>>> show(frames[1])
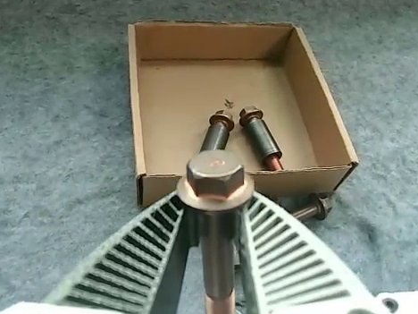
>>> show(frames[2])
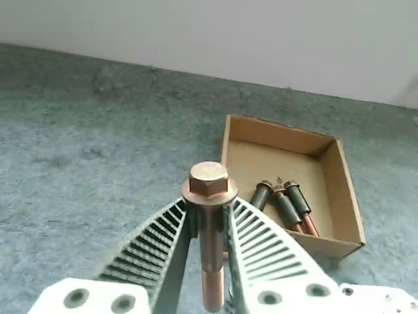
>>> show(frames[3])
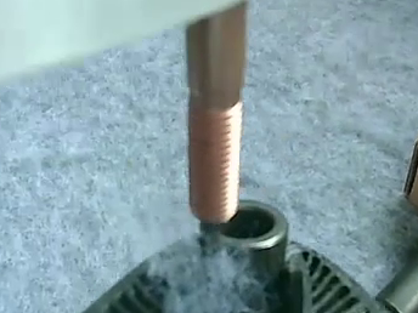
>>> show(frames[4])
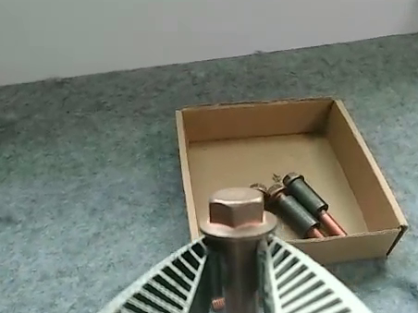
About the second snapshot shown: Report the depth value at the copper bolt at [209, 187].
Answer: 11.1 centimeters
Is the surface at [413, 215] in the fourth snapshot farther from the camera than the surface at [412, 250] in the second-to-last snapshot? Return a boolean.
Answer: true
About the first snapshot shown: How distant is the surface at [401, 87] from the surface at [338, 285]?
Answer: 36.6 centimeters
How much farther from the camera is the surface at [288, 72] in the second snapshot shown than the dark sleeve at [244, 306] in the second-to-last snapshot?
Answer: 39.9 centimeters
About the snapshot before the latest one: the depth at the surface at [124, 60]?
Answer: 31.8 centimeters
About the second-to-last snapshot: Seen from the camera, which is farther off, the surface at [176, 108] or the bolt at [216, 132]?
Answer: the surface at [176, 108]
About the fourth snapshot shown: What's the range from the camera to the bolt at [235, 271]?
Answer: 11.4 centimeters
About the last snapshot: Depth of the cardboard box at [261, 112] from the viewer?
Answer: 39.2 centimeters
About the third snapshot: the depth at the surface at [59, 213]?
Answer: 26.1 centimeters
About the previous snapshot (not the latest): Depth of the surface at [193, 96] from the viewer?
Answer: 9.2 centimeters
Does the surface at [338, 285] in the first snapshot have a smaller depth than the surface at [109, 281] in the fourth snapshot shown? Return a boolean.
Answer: true
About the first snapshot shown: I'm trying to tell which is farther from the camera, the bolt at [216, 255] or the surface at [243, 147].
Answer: the surface at [243, 147]
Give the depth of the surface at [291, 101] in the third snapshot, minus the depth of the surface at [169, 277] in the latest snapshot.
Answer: 18.1 centimeters
